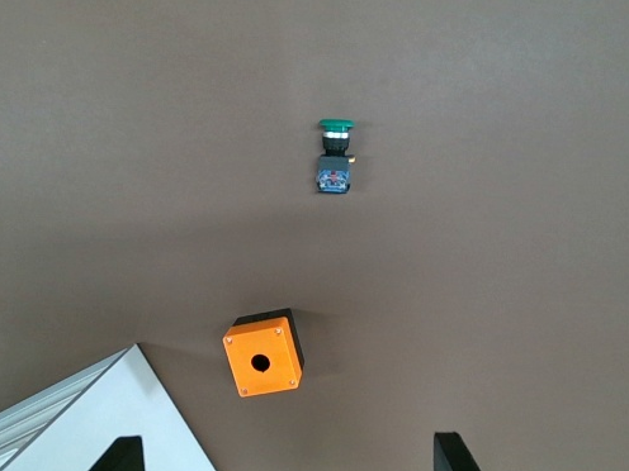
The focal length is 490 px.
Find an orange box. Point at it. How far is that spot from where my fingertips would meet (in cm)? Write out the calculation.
Where the fingertips would meet: at (290, 442), depth ~ 16.4 cm
Orange box: at (261, 345), depth ~ 55.2 cm
Ahead = object depth - fingertip depth = 55.2 - 16.4 = 38.8 cm
Right of the fingertips ~ -5.7 cm
Down from the fingertips ~ 3.1 cm
Distance = sqrt(ahead**2 + right**2 + down**2) = sqrt(38.8**2 + (-5.7)**2 + 3.1**2) = 39.3 cm
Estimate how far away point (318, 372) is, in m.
0.62
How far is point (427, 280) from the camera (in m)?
0.58
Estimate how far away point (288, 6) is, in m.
0.52
